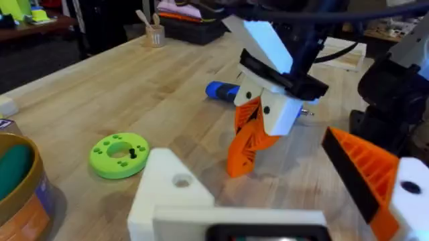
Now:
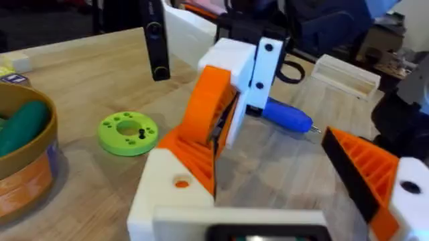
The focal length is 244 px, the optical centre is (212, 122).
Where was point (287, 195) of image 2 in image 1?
[288, 184]
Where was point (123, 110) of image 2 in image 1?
[112, 132]
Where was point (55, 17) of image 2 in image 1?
[42, 50]
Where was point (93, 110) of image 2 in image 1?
[83, 139]
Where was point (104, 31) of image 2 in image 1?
[90, 53]
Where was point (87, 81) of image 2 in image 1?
[73, 111]
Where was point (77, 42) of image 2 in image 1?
[59, 73]
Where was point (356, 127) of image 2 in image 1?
[348, 101]
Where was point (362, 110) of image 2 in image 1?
[353, 82]
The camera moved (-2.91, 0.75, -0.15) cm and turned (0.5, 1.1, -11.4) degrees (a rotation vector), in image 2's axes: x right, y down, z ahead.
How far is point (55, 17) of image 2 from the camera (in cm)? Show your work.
Match in image 1: (42, 50)
Lens distortion: small
With the camera's turn undone = (42, 50) rotated by (-0.5, -1.1, 11.4) degrees = (53, 18)
Parallax in x = 53 − 55 = -2 px, too small to triangulate
Depth by eye ≈ 288.6 cm
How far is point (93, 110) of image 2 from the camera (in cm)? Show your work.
Match in image 1: (83, 139)
Lens distortion: small
With the camera's turn undone = (83, 139) rotated by (-0.5, -1.1, 11.4) degrees = (76, 115)
Parallax in x = 76 − 93 = -17 px
Pixels from centre = 76 − 212 = -136 px
Depth = (focal length × move right − pixels from centre × move ahead) ÷ parallax = (244 × (-2.91) − (-136) × (-0.15)) ÷ (-17) = (-710.04 − 20.4) ÷ (-17) = -730.44 ÷ (-17) = 43.0 cm
